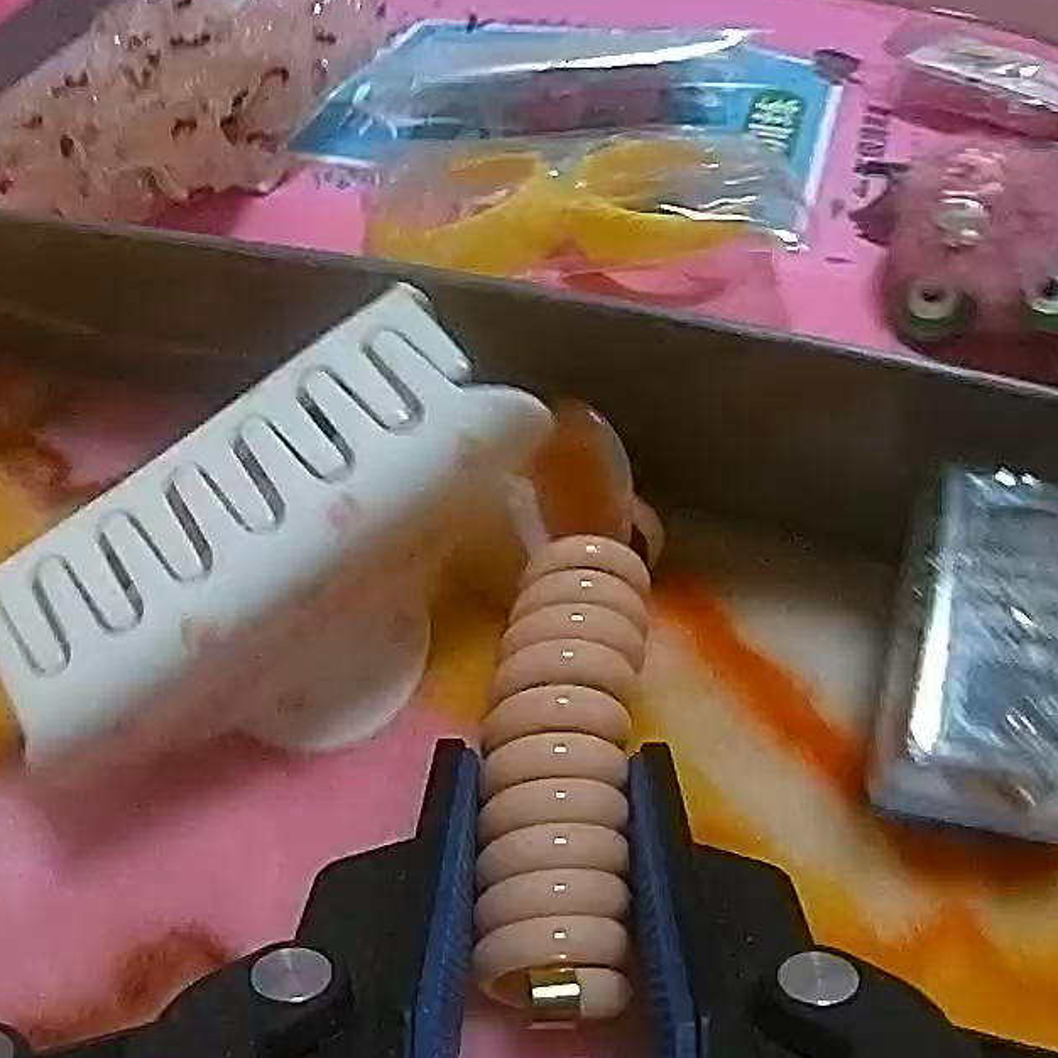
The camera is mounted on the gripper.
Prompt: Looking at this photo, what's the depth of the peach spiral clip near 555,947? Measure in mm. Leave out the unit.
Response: 95

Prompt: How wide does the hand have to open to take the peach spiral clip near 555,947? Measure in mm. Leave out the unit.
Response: 15

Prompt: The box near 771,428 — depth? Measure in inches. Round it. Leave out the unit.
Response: 5

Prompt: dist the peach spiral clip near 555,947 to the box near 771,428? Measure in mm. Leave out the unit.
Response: 73

